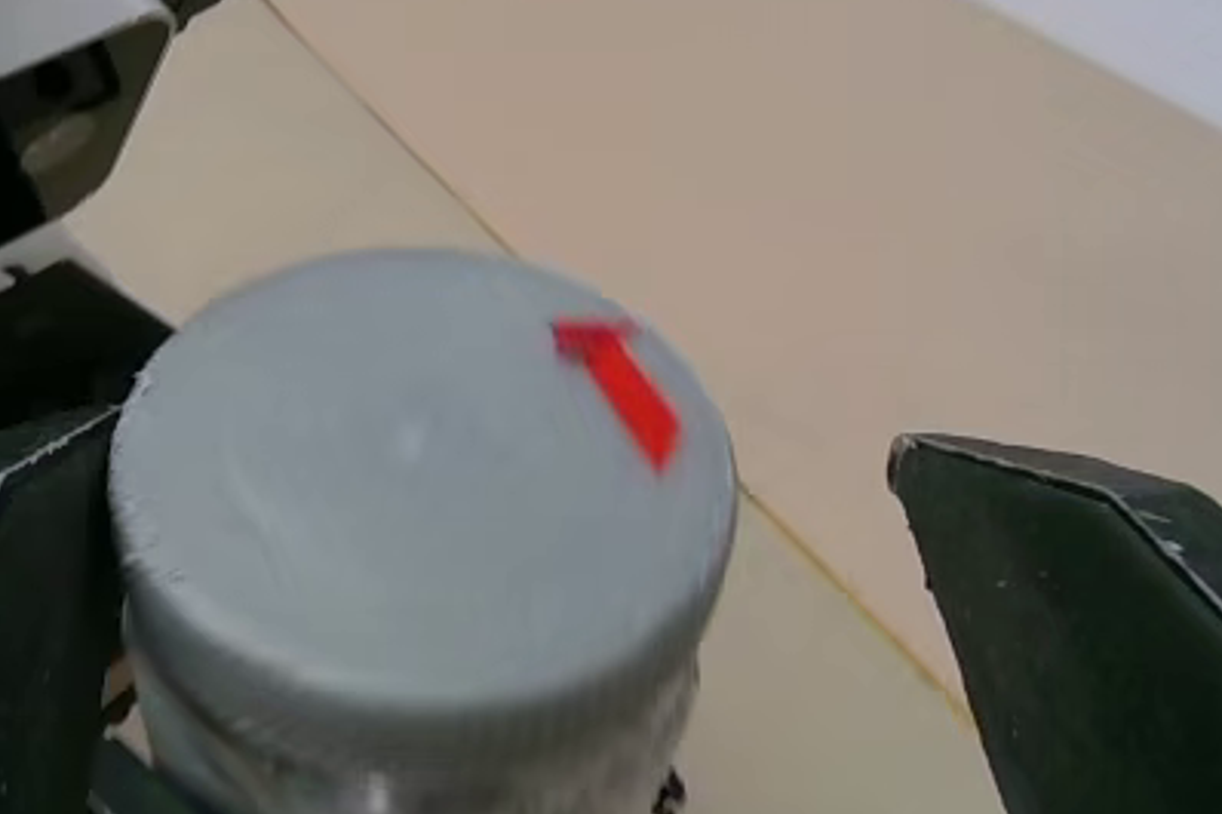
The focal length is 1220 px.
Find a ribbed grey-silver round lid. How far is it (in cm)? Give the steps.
Position in the image: (409, 548)
Edges: (115, 508), (735, 508)
Size in pixels = 735 − 115 = 620 px
True size ≈ 4.6 cm
Distance from the camera = focal length × true size / size in pixels = 1220 × 4.6 / 620 = 9.1 cm
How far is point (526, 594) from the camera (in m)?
0.08
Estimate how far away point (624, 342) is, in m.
0.10
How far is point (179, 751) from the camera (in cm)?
9.2
